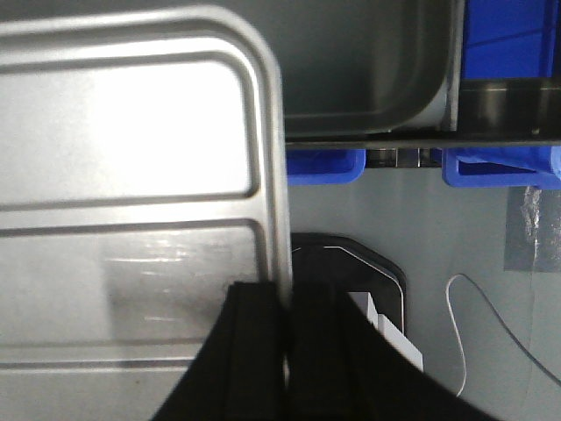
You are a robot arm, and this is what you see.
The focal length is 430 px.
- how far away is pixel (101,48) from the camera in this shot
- Pixel (101,48) sits about 12.3 centimeters away.
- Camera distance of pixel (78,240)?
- It's about 13.8 centimeters away.
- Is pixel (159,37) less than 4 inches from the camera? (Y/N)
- N
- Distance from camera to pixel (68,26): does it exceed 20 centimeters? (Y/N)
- N
